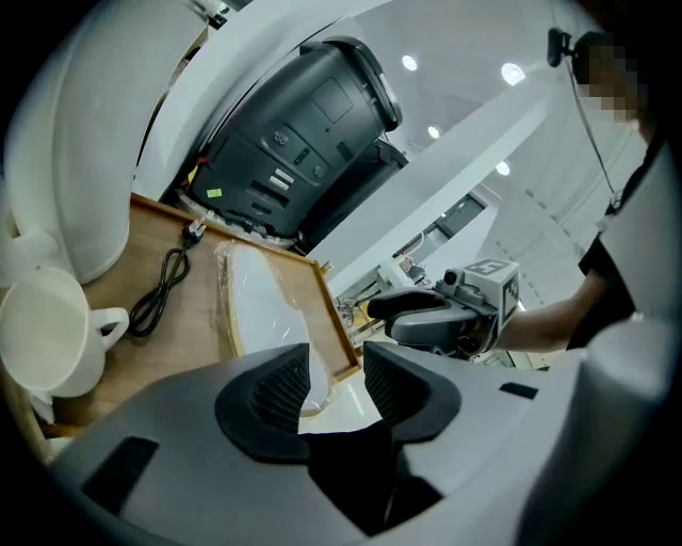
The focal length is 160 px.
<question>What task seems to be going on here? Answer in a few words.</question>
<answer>Handling items on a tray with grippers</answer>
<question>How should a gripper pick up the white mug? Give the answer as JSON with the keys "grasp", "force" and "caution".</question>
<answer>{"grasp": "by the handle or the rim", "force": "gentle but firm", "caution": "keep it upright and avoid knocking it, as it may break"}</answer>
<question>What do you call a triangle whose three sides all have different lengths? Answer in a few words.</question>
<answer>A scalene triangle</answer>
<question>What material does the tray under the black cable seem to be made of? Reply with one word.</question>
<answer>Wood</answer>
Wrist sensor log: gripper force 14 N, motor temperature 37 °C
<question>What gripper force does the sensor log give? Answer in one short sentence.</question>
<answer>The gripper force is 14 N.</answer>
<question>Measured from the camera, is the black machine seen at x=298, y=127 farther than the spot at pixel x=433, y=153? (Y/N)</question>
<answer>N.</answer>
